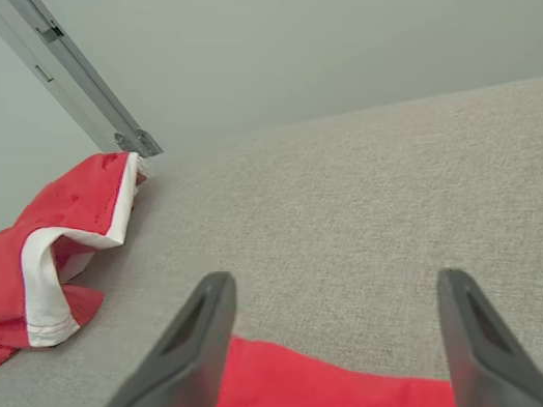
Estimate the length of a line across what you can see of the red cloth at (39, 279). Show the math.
Real size ≈ 21.0 cm
Opposite edges: (2, 361), (99, 154)
Size in pixels = √((99 − 2)² + (361 − 154)²) = 229 px
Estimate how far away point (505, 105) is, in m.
0.370
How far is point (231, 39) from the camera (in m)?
0.884
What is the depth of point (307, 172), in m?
0.414
